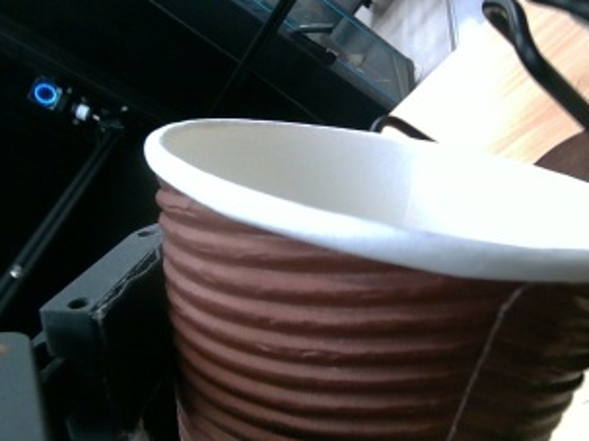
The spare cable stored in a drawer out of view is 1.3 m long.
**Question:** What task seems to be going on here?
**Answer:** Gripping or handling a paper cup

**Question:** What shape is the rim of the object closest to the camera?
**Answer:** The rim is round, appearing as an oval from this angle.

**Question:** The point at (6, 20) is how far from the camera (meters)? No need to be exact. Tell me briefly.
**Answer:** Approximately 1.2 metres.

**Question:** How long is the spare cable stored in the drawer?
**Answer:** 1.3 m

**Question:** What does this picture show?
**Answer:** A close-up of a brown ribbed paper cup with a white rim and interior, next to dark gripper parts, with a dark area and a light wood-toned surface behind it.

